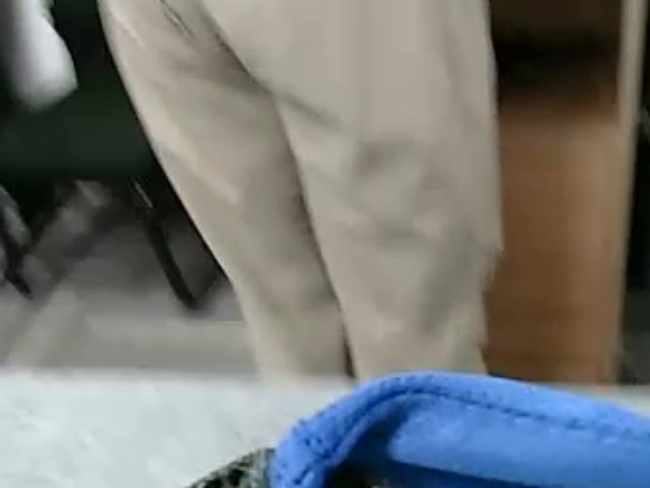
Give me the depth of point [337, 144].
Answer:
About 0.791 metres.
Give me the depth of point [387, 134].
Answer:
About 0.776 metres.
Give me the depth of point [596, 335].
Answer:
About 1.210 metres.
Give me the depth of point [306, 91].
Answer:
About 0.766 metres.
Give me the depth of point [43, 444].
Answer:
About 0.699 metres.
